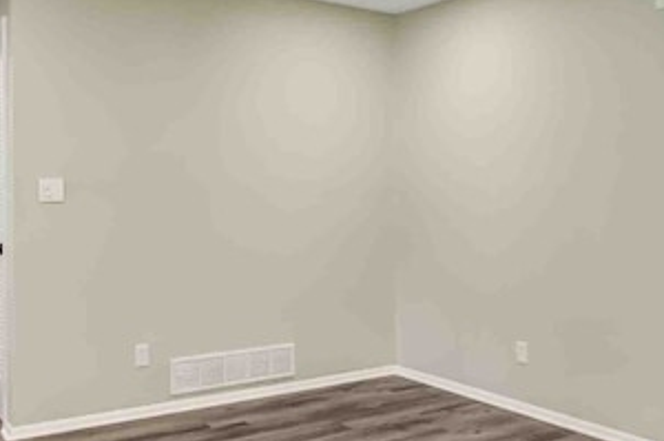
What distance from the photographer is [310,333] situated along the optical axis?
16.3ft

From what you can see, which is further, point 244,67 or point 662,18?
point 244,67

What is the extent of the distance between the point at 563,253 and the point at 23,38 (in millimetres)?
3096

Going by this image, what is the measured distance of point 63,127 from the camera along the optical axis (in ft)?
13.3

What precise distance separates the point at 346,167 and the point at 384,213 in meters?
0.46

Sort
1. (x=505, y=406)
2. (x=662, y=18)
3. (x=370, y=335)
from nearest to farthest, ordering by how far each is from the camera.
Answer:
(x=662, y=18)
(x=505, y=406)
(x=370, y=335)

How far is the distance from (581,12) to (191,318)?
2818 millimetres

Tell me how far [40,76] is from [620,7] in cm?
304

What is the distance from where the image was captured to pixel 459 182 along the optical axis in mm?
4801

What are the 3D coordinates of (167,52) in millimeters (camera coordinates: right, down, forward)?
(-952, -981, 4362)

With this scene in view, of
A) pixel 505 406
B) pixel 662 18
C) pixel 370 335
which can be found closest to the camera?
pixel 662 18

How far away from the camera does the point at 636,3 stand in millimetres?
3669

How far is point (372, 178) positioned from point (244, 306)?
128cm

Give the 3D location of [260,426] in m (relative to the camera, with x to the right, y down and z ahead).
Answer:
(-0.38, 1.11, 4.16)

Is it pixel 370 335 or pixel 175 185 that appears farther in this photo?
pixel 370 335

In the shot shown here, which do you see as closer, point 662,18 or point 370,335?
point 662,18

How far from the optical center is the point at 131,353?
432 centimetres

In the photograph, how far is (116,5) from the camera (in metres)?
4.18

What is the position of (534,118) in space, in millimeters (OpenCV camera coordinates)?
(1177, -591, 4260)

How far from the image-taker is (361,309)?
5194 millimetres

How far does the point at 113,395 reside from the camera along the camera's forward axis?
4.27 meters

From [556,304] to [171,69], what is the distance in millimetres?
2584

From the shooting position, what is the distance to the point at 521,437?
392 centimetres
